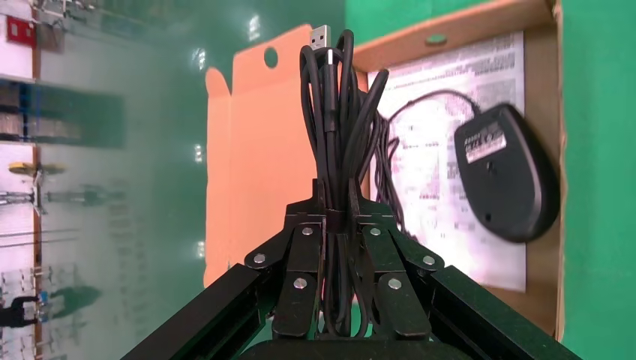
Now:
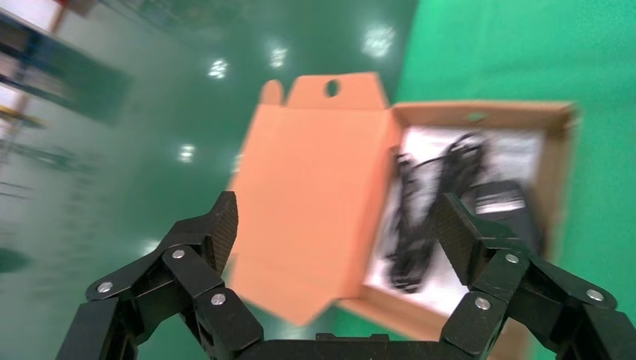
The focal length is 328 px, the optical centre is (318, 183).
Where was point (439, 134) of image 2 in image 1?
[401, 74]
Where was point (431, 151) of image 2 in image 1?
[399, 98]
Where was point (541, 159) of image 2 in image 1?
[532, 64]
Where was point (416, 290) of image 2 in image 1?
hidden
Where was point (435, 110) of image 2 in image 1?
[390, 43]
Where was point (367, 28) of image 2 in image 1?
out of view
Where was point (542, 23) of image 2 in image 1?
out of view
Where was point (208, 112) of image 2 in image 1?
[173, 118]
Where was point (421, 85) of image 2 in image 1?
[370, 16]
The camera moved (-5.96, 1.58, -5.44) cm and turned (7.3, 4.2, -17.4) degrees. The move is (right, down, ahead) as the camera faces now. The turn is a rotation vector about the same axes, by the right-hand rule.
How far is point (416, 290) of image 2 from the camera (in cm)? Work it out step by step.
Same point in image 1: hidden, so can't triangulate
Depth ~ 34.9 cm
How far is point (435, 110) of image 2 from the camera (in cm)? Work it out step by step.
Same point in image 1: (390, 43)
Lens distortion: small
With the camera's turn undone = (390, 43) rotated by (-7.3, -4.2, 17.4) degrees = (393, 114)
Parallax in x = 393 - 435 = -42 px
Pixels from centre = 393 - 318 = 75 px
Depth = (focal length * move right - pixels from centre * move ahead) / parallax = (328 * (-5.96) - 75 * (-5.44)) / (-42) = (-1954.88 - (-408)) / (-42) = -1546.88 / (-42) = 36.8 cm
